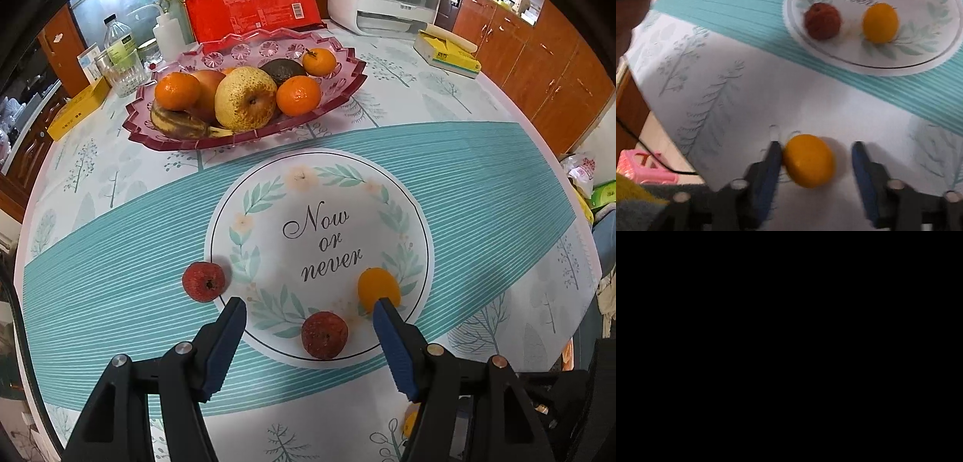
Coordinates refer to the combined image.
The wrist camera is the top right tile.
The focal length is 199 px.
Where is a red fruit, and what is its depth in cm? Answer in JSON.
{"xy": [822, 20], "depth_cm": 15.3}
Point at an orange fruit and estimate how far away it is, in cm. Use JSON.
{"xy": [880, 22], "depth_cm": 14.1}
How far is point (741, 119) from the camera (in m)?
0.160
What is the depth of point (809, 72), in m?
0.163
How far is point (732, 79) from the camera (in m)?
0.177
